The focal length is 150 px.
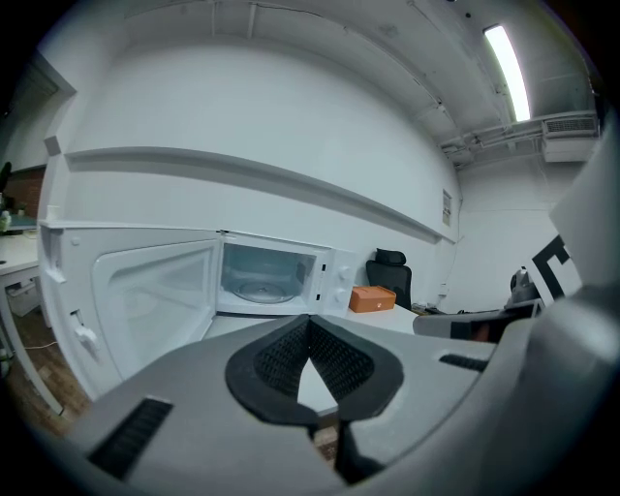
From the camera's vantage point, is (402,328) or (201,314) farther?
(402,328)

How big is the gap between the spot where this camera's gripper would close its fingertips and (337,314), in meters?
0.41

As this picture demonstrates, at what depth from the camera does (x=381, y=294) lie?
26.05 inches

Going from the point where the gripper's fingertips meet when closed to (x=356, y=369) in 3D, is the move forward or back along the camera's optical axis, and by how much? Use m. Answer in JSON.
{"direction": "back", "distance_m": 0.048}

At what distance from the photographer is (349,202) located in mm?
1320

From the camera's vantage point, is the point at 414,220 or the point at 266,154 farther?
the point at 414,220

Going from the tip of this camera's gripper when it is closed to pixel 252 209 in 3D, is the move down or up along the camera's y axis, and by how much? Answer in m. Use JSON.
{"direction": "up", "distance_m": 0.321}

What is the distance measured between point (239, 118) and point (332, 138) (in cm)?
73.8

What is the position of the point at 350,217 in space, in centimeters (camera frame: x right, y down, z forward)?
(38.6, -27.0, 133.6)

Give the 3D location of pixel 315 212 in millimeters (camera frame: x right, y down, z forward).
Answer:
(51, -280, 1204)

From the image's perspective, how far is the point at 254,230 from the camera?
103.9 centimetres

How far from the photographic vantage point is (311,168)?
39.79 inches

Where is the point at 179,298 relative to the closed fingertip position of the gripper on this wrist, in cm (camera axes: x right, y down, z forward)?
(-22.9, 3.7, 8.4)

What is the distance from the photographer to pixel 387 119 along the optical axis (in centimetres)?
127.0

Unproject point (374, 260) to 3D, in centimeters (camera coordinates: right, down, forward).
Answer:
(69.9, 15.2, 148.9)

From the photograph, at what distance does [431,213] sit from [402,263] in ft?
3.35

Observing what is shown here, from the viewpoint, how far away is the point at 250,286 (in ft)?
1.80

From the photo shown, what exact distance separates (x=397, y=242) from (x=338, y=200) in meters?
0.95

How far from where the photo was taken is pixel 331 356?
0.263 feet

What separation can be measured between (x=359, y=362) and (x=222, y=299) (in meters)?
0.44

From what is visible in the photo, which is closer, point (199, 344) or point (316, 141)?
point (199, 344)

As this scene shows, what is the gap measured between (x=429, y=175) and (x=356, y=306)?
88.29 inches

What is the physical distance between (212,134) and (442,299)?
158.33 inches

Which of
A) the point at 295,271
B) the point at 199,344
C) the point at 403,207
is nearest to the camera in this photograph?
the point at 199,344

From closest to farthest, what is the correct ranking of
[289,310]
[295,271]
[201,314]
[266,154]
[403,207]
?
[201,314]
[289,310]
[295,271]
[266,154]
[403,207]

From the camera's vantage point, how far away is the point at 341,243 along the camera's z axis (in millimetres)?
1321

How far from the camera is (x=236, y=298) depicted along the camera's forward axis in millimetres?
414
